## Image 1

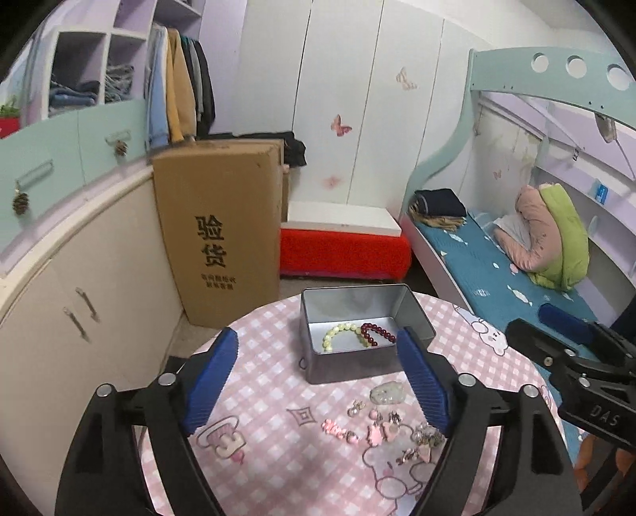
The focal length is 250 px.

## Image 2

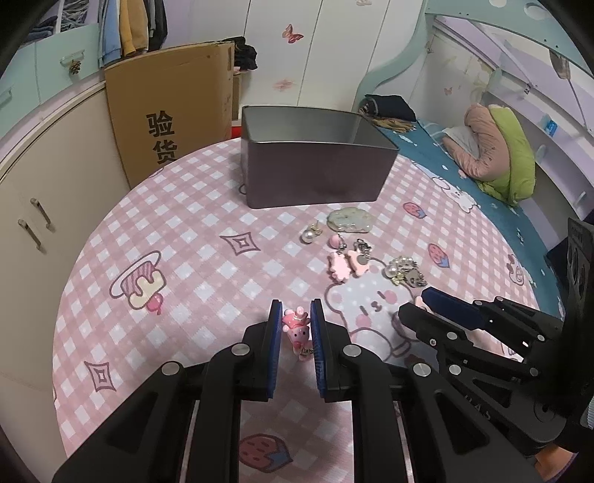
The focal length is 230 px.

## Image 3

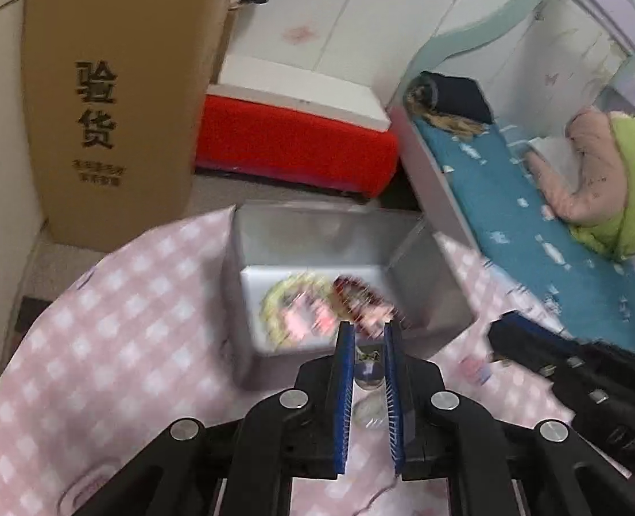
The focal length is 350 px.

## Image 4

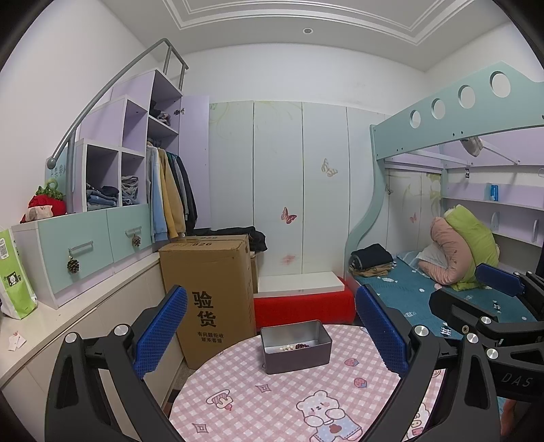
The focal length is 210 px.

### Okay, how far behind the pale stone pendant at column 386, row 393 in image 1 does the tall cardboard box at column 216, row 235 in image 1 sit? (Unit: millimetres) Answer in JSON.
{"result_mm": 583}

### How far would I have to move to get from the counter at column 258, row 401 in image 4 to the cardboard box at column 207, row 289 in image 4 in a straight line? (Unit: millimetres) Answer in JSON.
{"result_mm": 759}

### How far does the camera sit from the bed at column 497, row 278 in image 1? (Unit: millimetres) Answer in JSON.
{"result_mm": 993}

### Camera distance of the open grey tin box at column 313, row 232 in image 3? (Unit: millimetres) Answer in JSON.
{"result_mm": 242}

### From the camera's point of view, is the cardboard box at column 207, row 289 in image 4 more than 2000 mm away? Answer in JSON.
{"result": false}

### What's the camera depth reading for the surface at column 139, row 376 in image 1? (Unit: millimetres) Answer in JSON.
{"result_mm": 648}

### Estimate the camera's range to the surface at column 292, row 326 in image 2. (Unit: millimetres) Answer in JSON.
{"result_mm": 121}

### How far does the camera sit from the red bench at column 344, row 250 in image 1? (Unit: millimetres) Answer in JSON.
{"result_mm": 1332}

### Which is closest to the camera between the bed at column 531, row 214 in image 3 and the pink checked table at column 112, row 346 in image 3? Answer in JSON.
{"result": "pink checked table"}

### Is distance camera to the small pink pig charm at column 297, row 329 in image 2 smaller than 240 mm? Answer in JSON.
{"result": true}

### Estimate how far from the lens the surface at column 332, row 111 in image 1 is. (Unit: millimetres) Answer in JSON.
{"result_mm": 1206}

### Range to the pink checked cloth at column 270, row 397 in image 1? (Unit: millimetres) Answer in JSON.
{"result_mm": 240}

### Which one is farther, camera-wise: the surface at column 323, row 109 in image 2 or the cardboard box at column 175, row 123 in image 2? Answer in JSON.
{"result": "cardboard box at column 175, row 123 in image 2"}

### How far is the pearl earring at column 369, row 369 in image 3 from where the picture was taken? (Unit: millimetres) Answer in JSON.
{"result_mm": 118}

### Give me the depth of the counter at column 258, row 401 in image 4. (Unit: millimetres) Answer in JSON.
{"result_mm": 293}

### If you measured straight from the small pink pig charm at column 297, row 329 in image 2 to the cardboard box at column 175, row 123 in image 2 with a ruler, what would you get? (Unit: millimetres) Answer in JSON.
{"result_mm": 825}

